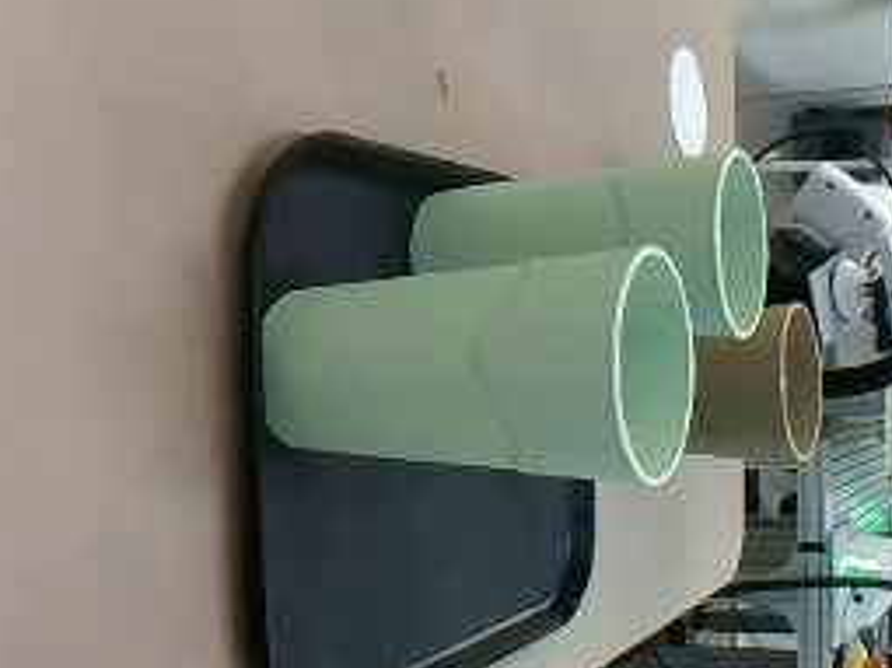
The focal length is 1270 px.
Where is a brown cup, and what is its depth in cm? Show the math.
Location: (753, 382)
Endpoints: (751, 458), (766, 309)
Span in pixels = √((766 − 751)² + (458 − 309)²) = 150 px
True span ≈ 8.3 cm
Distance = focal length × true span ÷ span in pixels = 1270 × 8.3 ÷ 150 = 70.3 cm
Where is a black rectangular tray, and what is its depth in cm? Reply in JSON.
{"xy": [404, 575], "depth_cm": 61.3}
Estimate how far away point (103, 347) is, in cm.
41.3
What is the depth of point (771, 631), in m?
2.289
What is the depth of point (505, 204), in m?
0.579
